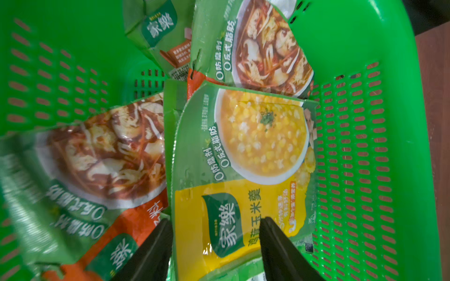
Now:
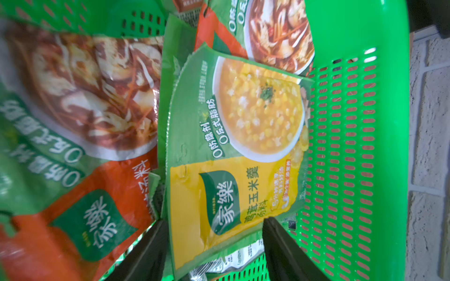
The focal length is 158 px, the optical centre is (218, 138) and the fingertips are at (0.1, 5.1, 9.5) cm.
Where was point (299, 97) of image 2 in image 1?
[303, 119]
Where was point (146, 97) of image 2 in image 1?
[155, 146]
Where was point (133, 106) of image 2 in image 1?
[145, 156]
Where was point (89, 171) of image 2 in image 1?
[111, 222]
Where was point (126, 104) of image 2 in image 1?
[139, 156]
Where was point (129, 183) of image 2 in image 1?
[146, 223]
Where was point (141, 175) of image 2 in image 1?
[156, 214]
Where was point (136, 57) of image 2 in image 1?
[144, 115]
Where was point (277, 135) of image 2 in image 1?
[280, 157]
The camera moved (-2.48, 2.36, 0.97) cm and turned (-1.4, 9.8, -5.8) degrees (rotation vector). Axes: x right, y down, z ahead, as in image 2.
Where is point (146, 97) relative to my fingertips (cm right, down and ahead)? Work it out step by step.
Same point in image 1: (155, 146)
Lens distortion: small, but non-square pixels can throw off triangulation
Depth ~ 10.4 cm
Right of the camera ~ -4.7 cm
Down from the camera ~ -2.5 cm
From the fingertips = (right, down, depth) - fingertips = (-4.7, -2.5, 10.4) - (0.1, 5.1, 9.5) = (-4.8, -7.6, 0.9) cm
Between the fingers? no
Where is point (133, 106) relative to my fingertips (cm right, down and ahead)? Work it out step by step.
Same point in image 1: (145, 156)
Lens distortion: small, but non-square pixels can throw off triangulation
Depth ~ 9.9 cm
Right of the camera ~ -5.3 cm
Down from the camera ~ -1.8 cm
From the fingertips = (right, down, depth) - fingertips = (-5.3, -1.8, 9.9) - (0.1, 5.1, 9.5) = (-5.4, -6.9, 0.4) cm
Between the fingers? no
